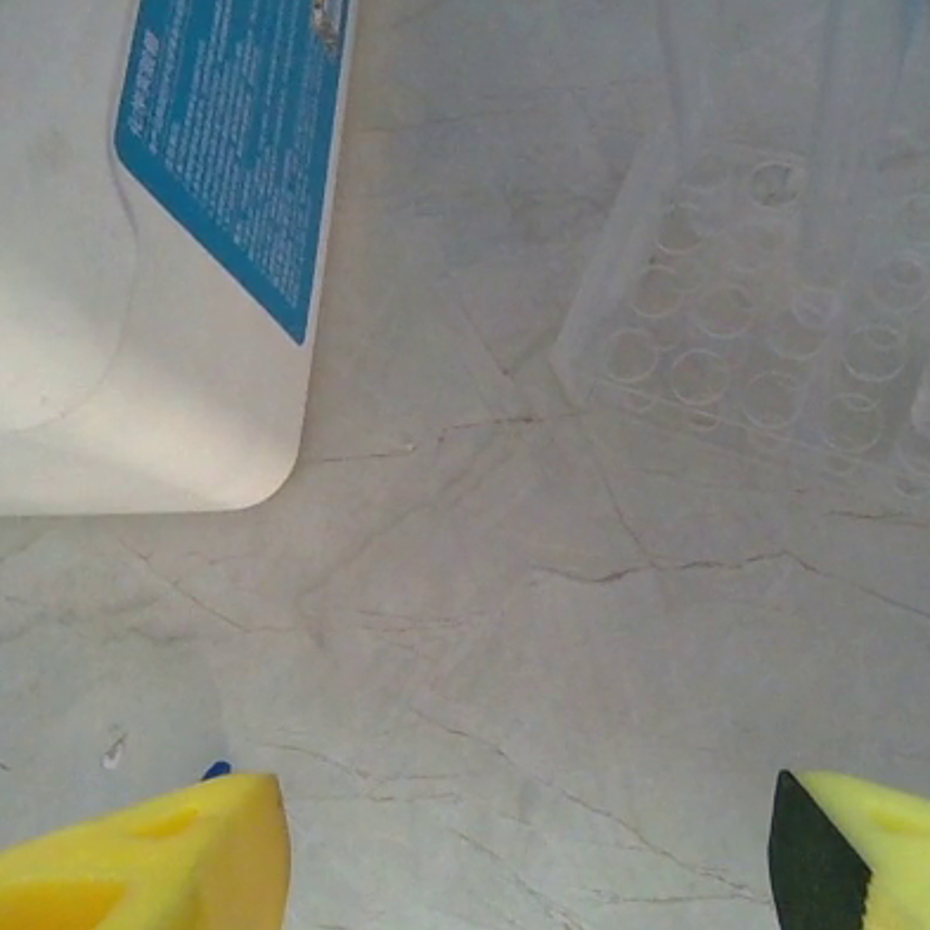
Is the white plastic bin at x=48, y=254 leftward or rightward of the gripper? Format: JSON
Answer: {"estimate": "left"}
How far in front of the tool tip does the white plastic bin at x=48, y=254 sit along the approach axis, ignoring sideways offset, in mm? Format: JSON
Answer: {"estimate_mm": 101}
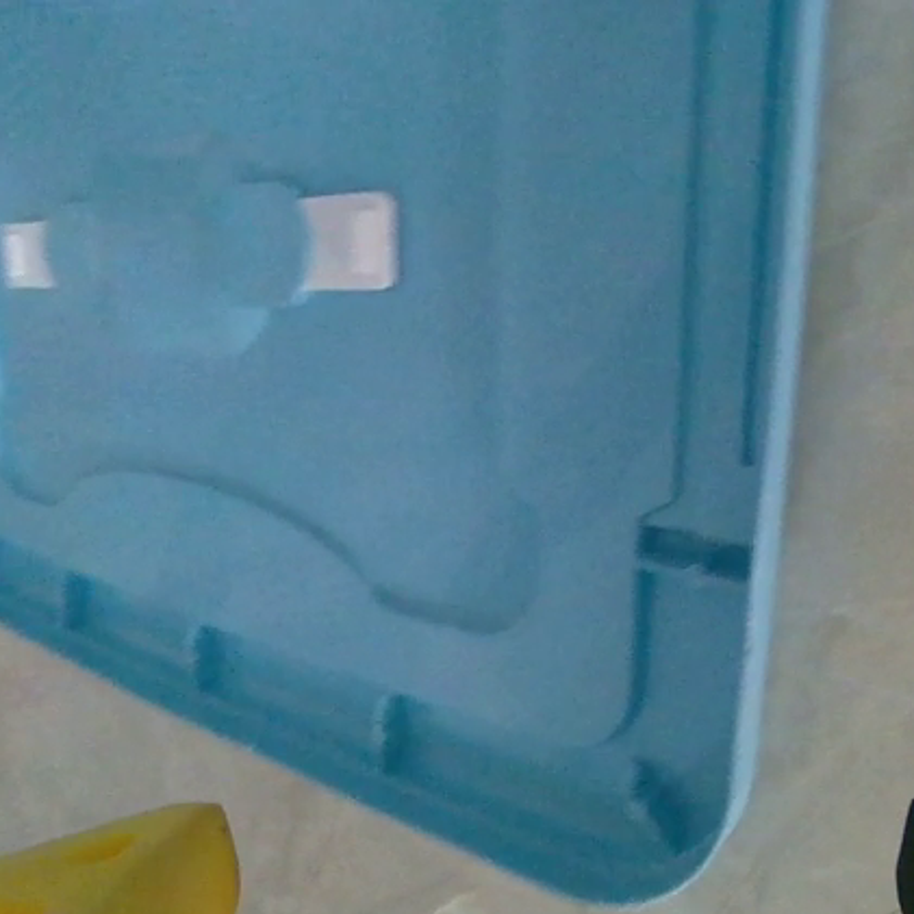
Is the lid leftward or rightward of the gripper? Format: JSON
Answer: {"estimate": "left"}
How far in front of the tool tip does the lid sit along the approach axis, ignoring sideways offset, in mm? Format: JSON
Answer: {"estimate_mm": 115}
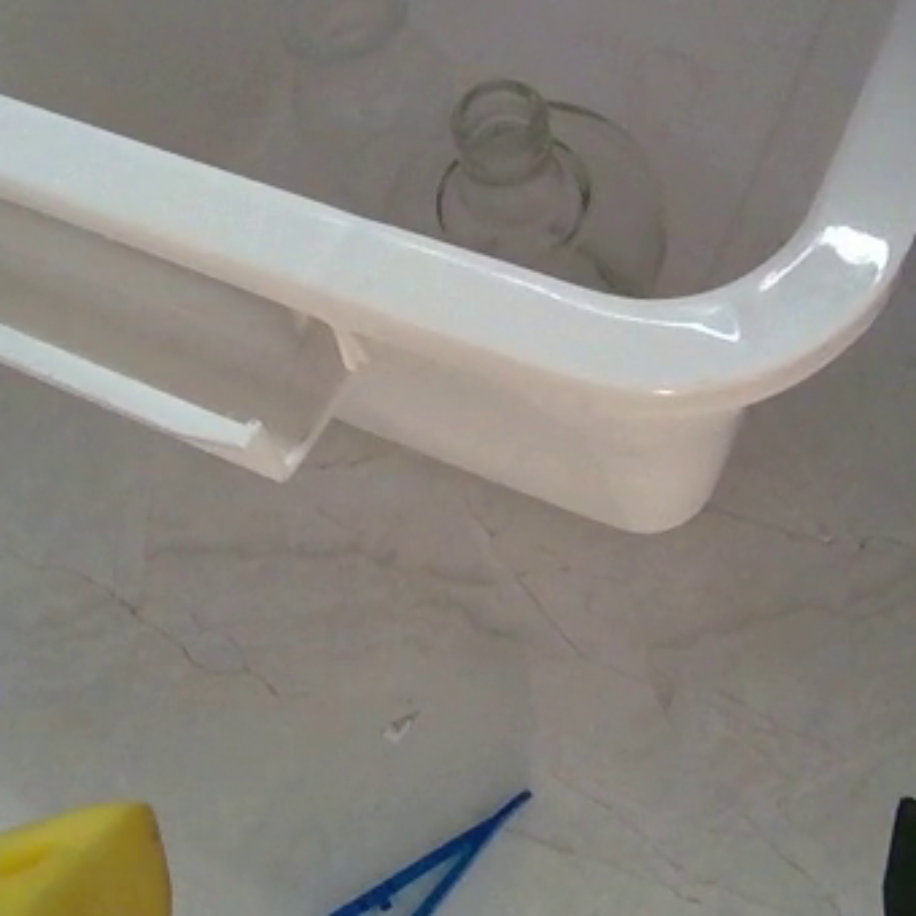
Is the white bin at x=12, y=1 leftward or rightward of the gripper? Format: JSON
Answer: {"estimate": "left"}
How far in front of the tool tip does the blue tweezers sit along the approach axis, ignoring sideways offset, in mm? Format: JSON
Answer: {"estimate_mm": 135}
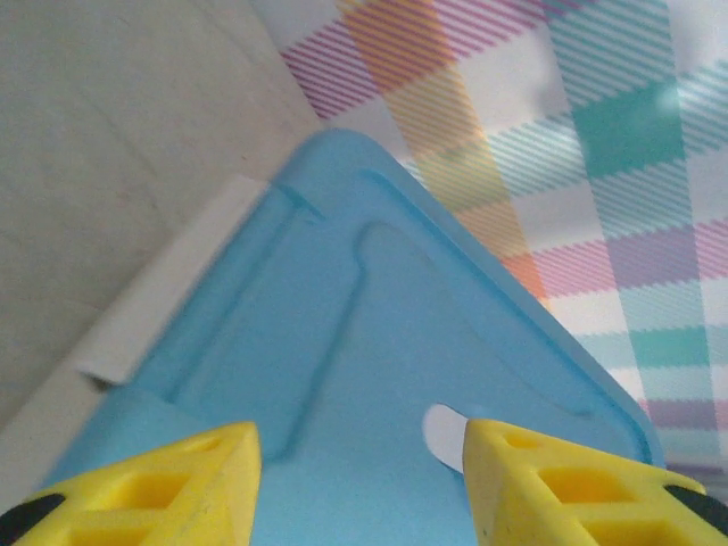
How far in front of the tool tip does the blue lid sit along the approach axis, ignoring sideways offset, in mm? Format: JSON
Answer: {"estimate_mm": 111}
